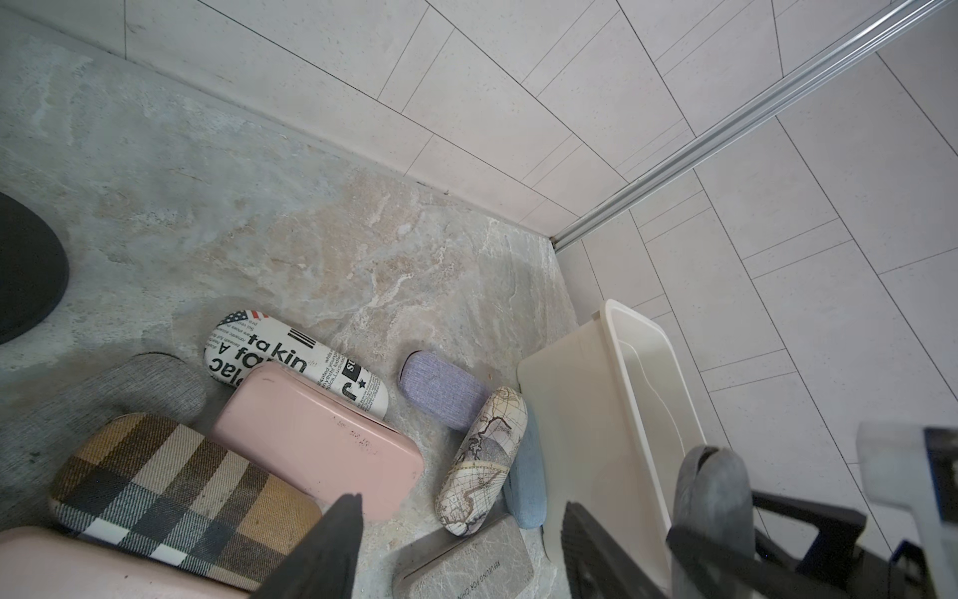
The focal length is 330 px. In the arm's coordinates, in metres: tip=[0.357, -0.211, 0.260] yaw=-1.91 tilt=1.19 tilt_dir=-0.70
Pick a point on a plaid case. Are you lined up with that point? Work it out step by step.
Plaid case: pixel (151, 489)
Going straight down, the gripper lands at: (265, 531)
Offset right in the picture ≈ -0.067 m
Offset up in the picture ≈ 0.016 m
Picture right, in the arm's axes = (cos(yaw), sin(yaw)) = (cos(-1.91), sin(-1.91)) = (-0.333, -0.943)
Picture up, in the arm's axes = (-sin(yaw), cos(yaw)) = (0.943, -0.333)
Move = offset right × picture right + offset up × picture up = -0.067 × (-0.333, -0.943) + 0.016 × (0.943, -0.333) = (0.037, 0.058) m
New position = tip + move = (0.357, -0.211) + (0.037, 0.058) = (0.394, -0.153) m
Length of the move = √(0.037² + 0.058²) = 0.069 m
Lined up (within 0.02 m)? 0.069 ≥ 0.02, so no
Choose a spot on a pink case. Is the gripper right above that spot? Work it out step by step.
Pink case: pixel (287, 425)
Going straight down, the gripper lands at: (265, 531)
Offset right in the picture ≈ -0.005 m (measured in the arm's xy plane; from this camera angle, the point appears right of the landing spot)
Offset up in the picture ≈ 0.063 m
Picture right, in the arm's axes = (cos(yaw), sin(yaw)) = (cos(-1.91), sin(-1.91)) = (-0.333, -0.943)
Picture up, in the arm's axes = (-sin(yaw), cos(yaw)) = (0.943, -0.333)
Move = offset right × picture right + offset up × picture up = -0.005 × (-0.333, -0.943) + 0.063 × (0.943, -0.333) = (0.061, -0.016) m
New position = tip + move = (0.357, -0.211) + (0.061, -0.016) = (0.418, -0.227) m
Length of the move = √(0.061² + (-0.016)²) = 0.063 m
Lined up (within 0.02 m)? 0.063 ≥ 0.02, so no
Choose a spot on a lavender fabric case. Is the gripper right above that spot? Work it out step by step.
Lavender fabric case: pixel (437, 385)
Going straight down, the gripper lands at: (265, 531)
Offset right in the picture ≈ 0.140 m
Offset up in the picture ≈ 0.135 m
Picture right, in the arm's axes = (cos(yaw), sin(yaw)) = (cos(-1.91), sin(-1.91)) = (-0.333, -0.943)
Picture up, in the arm's axes = (-sin(yaw), cos(yaw)) = (0.943, -0.333)
Move = offset right × picture right + offset up × picture up = 0.140 × (-0.333, -0.943) + 0.135 × (0.943, -0.333) = (0.081, -0.177) m
New position = tip + move = (0.357, -0.211) + (0.081, -0.177) = (0.438, -0.388) m
Length of the move = √(0.081² + (-0.177)²) = 0.195 m
Lined up (within 0.02 m)? 0.195 ≥ 0.02, so no
